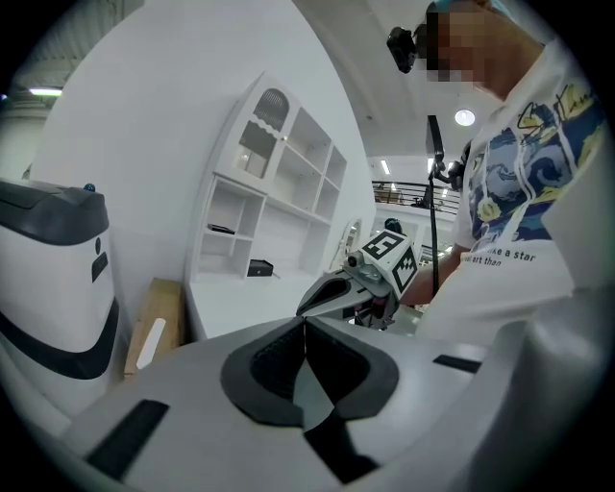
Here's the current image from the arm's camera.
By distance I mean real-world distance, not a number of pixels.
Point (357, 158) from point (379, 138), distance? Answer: 3.84 m
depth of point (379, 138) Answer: 4.08 m
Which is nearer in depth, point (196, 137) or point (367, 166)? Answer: point (196, 137)
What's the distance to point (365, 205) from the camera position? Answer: 2.34 m
